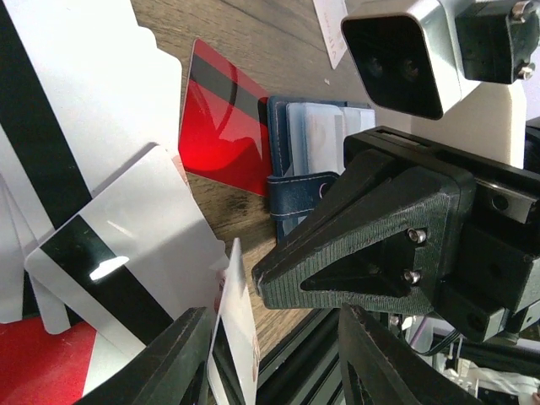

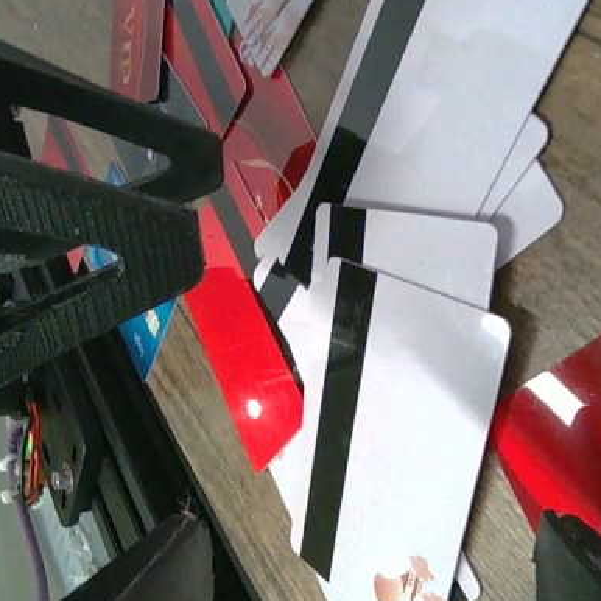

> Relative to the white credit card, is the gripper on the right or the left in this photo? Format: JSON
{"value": "left"}
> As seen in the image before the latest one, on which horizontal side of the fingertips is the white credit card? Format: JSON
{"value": "left"}
